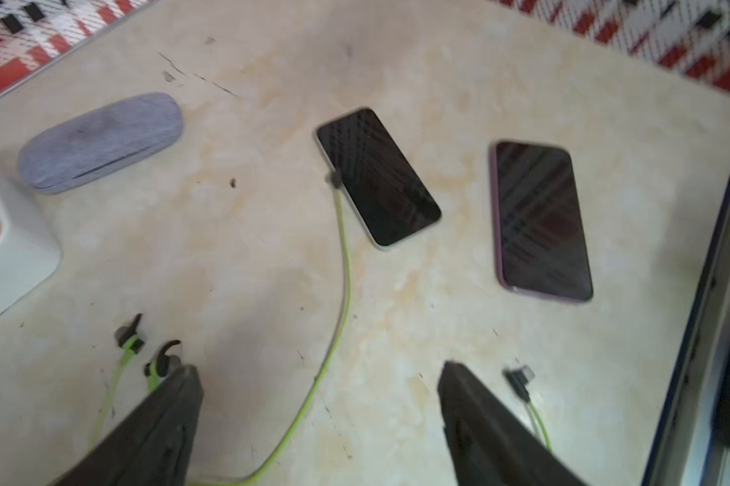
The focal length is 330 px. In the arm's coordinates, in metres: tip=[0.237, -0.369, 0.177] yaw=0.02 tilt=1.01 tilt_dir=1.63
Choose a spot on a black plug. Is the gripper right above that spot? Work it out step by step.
Black plug: at (520, 376)
Spot straight below the gripper: (333, 397)
Gap right in the image ≈ 0.137 m
Gap up in the image ≈ 0.011 m
Image right, in the arm's axes = (cos(yaw), sin(yaw)) = (cos(0.02), sin(0.02)) = (1.000, 0.020)
Image up, in the arm's axes = (-sin(yaw), cos(yaw)) = (-0.020, 1.000)
Move = gap right × image right + gap up × image up = 0.137 × (1.000, 0.020) + 0.011 × (-0.020, 1.000) = (0.137, 0.014) m
Target = tip + move = (0.237, -0.369) + (0.137, 0.014) = (0.374, -0.355) m
Length of the move = √(0.137² + 0.014²) = 0.138 m
Lined up (within 0.02 m)? 0.138 ≥ 0.02, so no
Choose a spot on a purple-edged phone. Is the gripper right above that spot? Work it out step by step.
Purple-edged phone: at (542, 259)
Spot straight below the gripper: (333, 397)
Gap right in the image ≈ 0.179 m
Gap up in the image ≈ 0.093 m
Image right, in the arm's axes = (cos(yaw), sin(yaw)) = (cos(0.02), sin(0.02)) = (1.000, 0.020)
Image up, in the arm's axes = (-sin(yaw), cos(yaw)) = (-0.020, 1.000)
Move = gap right × image right + gap up × image up = 0.179 × (1.000, 0.020) + 0.093 × (-0.020, 1.000) = (0.177, 0.097) m
Target = tip + move = (0.237, -0.369) + (0.177, 0.097) = (0.414, -0.272) m
Length of the move = √(0.177² + 0.097²) = 0.202 m
Lined up (within 0.02 m)? 0.202 ≥ 0.02, so no
